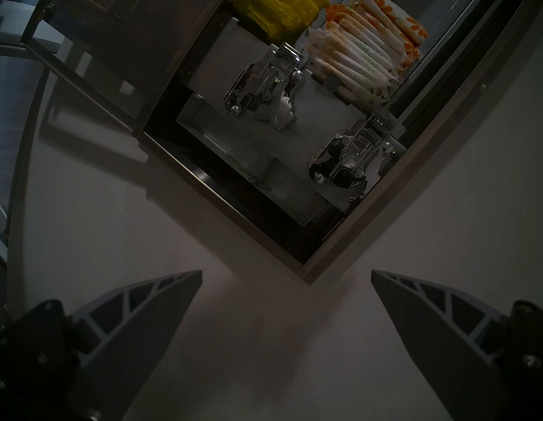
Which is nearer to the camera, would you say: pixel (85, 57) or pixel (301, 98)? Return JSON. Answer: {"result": "pixel (301, 98)"}
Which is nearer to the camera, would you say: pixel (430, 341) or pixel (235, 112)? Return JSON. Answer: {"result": "pixel (430, 341)"}
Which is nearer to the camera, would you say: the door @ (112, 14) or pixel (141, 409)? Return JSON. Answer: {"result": "door @ (112, 14)"}
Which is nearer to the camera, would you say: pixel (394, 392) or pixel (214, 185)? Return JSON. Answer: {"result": "pixel (214, 185)"}
